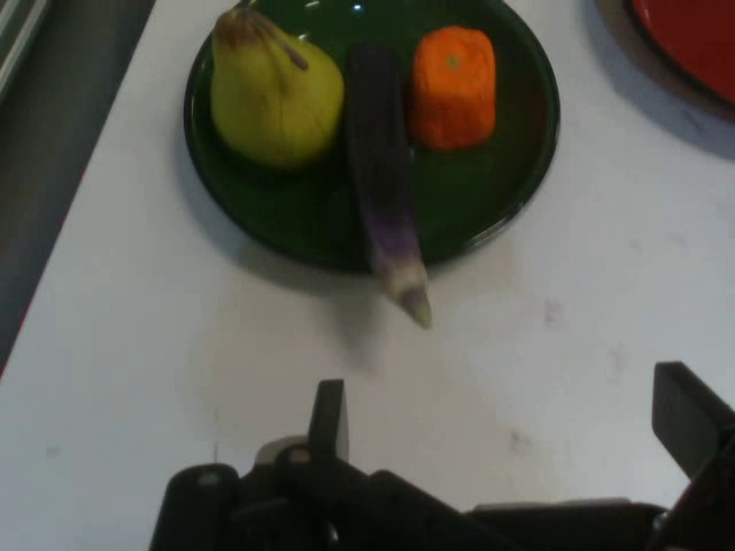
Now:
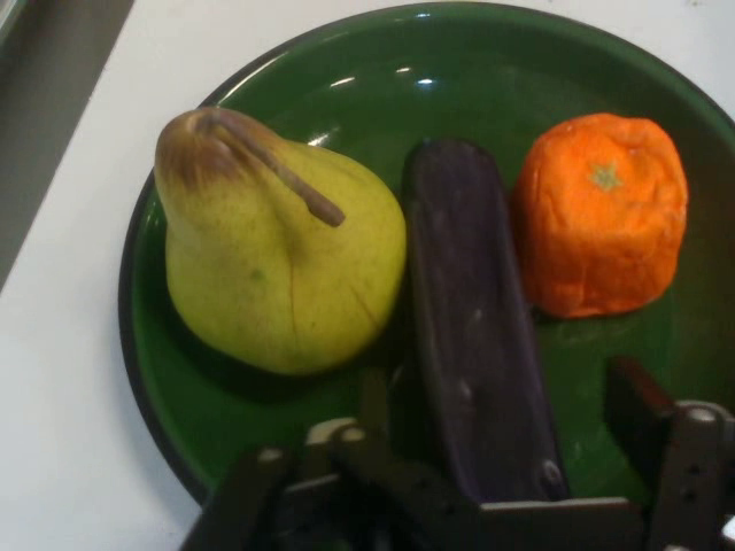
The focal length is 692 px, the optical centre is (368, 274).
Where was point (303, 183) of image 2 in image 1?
[289, 47]
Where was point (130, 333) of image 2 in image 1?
[189, 138]
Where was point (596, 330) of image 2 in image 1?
[451, 154]
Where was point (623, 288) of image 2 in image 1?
[463, 128]
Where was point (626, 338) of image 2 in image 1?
[466, 159]
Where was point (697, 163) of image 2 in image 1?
[512, 61]
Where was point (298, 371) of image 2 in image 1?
[282, 161]
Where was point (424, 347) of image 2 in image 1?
[349, 145]
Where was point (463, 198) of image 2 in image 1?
[375, 71]
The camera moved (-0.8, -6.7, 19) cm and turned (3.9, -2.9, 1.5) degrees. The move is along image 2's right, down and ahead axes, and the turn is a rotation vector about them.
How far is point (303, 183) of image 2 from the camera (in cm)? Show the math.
Match in image 1: (289, 47)
Lens distortion: small
With the camera's turn undone = (289, 47) rotated by (-3.9, 2.9, -1.5) degrees = (320, 101)
Parallax in y = 101 − 183 = -82 px
Pixels from centre = 101 − 274 = -173 px
Depth = (focal length × move down − pixels from centre × move ahead) / parallax = (692 × (-6.7) − (-173) × 19) / (-82) = (-4636.4 − (-3287)) / (-82) = -1349.4 / (-82) = 16.5 cm
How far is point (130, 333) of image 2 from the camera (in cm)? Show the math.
Match in image 1: (189, 138)
Lens distortion: small
With the camera's turn undone = (189, 138) rotated by (-3.9, 2.9, -1.5) degrees = (225, 192)
Parallax in y = 192 − 333 = -141 px
Pixels from centre = 192 − 274 = -82 px
Depth = (focal length × move down − pixels from centre × move ahead) / parallax = (692 × (-6.7) − (-82) × 19) / (-141) = (-4636.4 − (-1558)) / (-141) = -3078.4 / (-141) = 21.8 cm
